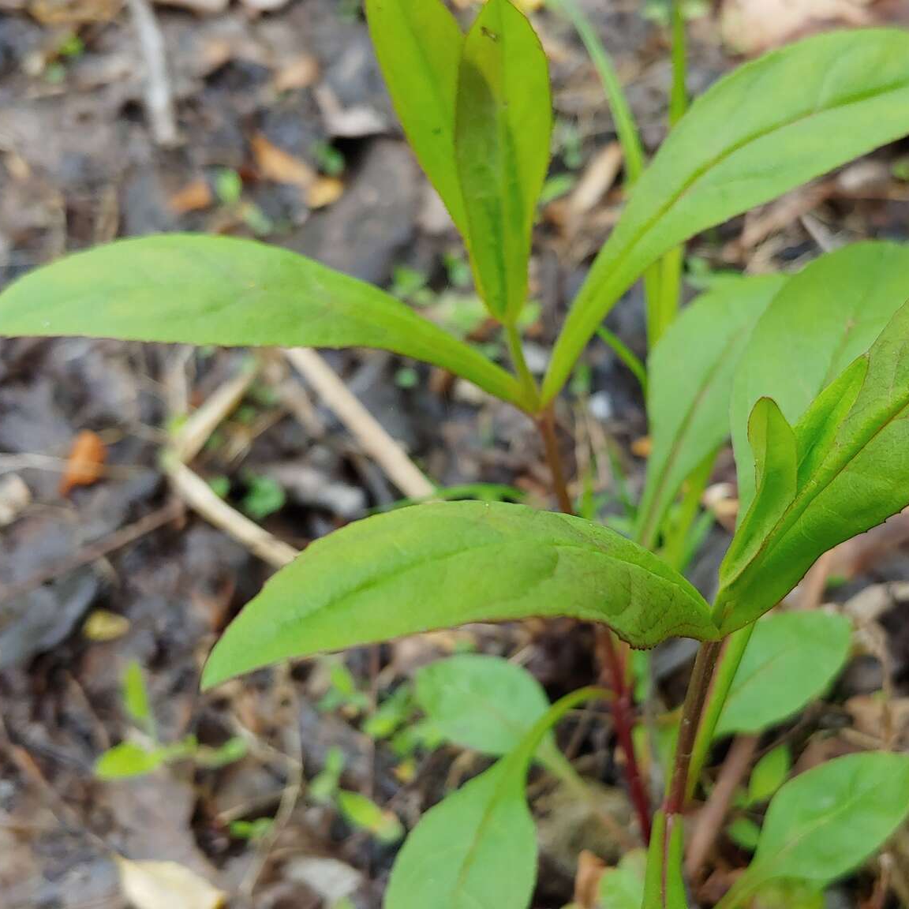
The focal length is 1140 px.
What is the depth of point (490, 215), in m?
0.127
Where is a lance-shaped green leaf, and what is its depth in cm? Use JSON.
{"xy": [223, 306], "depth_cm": 12.5}
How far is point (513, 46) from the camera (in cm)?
11.7
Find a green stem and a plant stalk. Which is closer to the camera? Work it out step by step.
Green stem: pixel (718, 701), depth ~ 12.9 cm
Plant stalk: pixel (604, 645), depth ~ 15.7 cm
Depths: 12.9 < 15.7
Answer: green stem
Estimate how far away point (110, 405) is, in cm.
22.3
